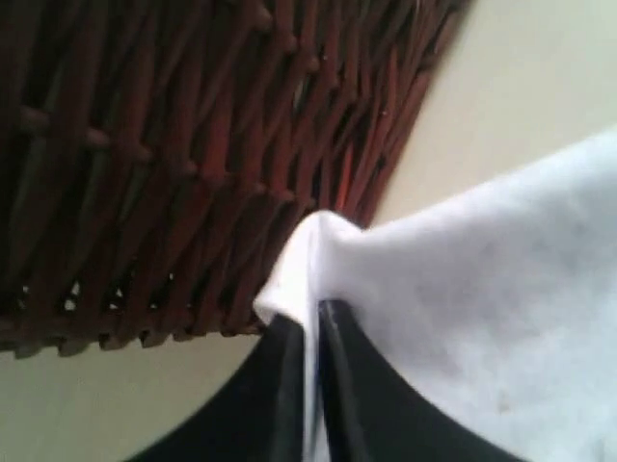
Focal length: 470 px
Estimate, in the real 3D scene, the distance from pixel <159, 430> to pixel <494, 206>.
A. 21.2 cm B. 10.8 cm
A
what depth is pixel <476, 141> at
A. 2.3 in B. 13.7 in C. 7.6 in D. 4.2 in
C
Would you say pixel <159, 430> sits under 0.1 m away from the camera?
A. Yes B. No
B
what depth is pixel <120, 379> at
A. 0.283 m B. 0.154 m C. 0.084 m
A
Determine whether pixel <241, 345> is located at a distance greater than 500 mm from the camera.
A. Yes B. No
B
